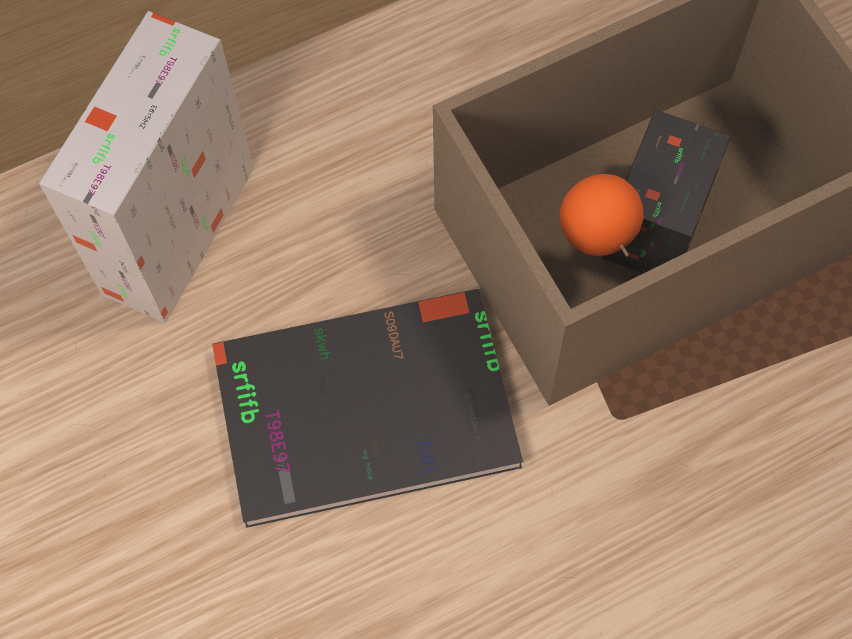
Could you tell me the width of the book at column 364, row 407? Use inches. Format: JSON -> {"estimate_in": 6.0}
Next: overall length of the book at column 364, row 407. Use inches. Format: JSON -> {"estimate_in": 8.7}
